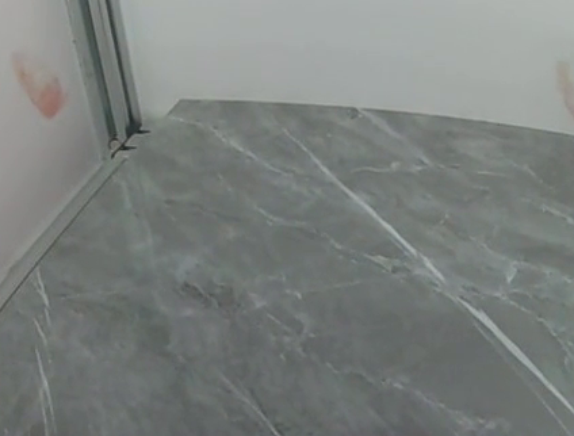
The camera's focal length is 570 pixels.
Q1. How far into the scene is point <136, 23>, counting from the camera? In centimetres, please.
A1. 47.3

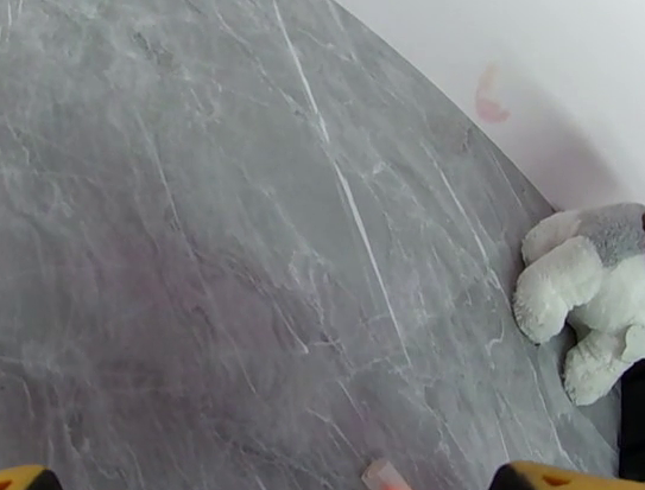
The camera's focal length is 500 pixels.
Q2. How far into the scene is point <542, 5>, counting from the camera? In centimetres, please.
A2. 38.8

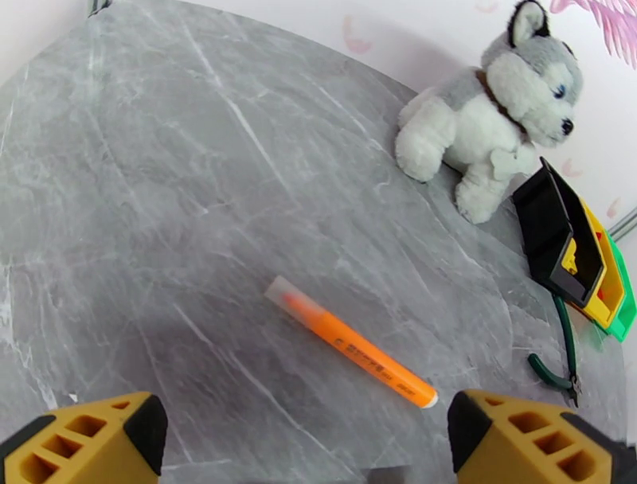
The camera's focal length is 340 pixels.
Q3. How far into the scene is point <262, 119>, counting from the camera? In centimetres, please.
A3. 27.4

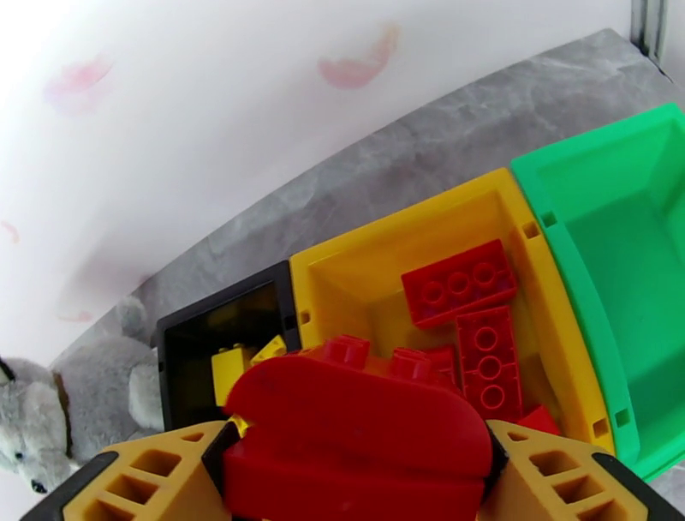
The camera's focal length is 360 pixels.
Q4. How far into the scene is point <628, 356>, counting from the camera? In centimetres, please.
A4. 15.9

